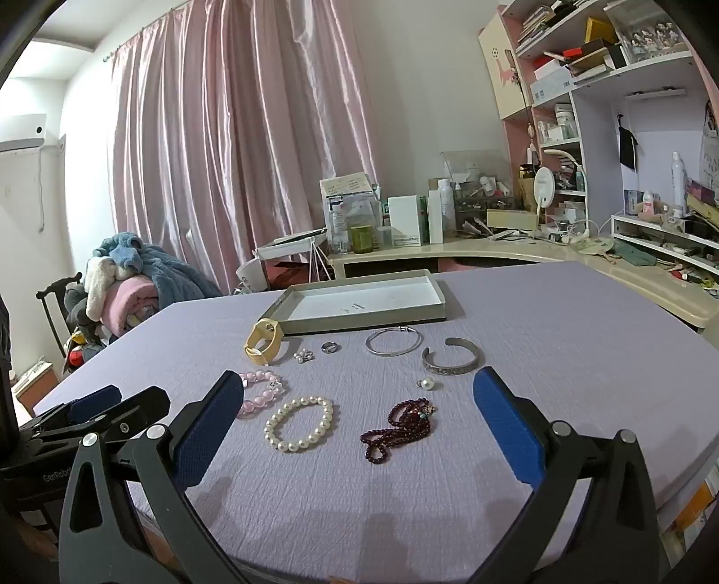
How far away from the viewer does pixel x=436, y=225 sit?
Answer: Maybe 98.5 centimeters.
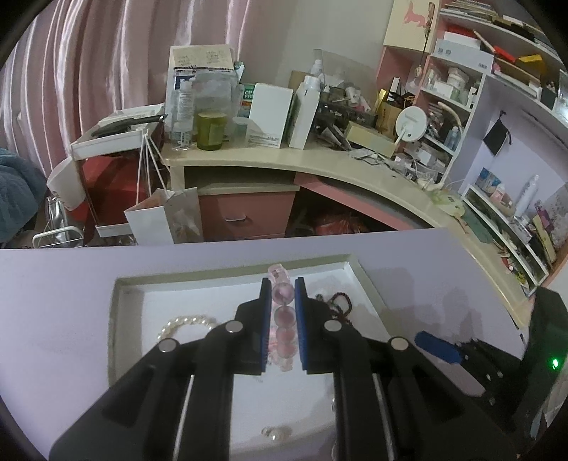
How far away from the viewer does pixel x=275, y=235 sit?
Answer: Maybe 79.8 centimeters.
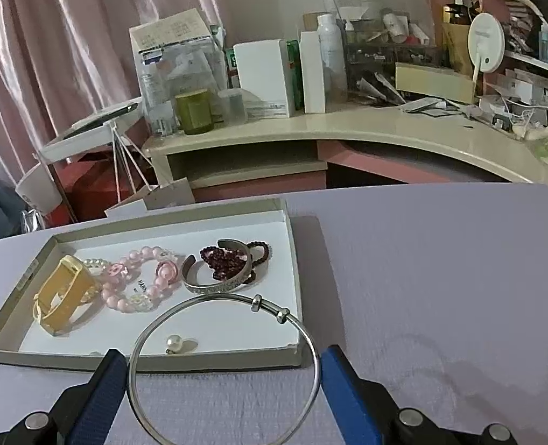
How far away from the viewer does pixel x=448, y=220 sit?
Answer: Maybe 33.7 centimeters.
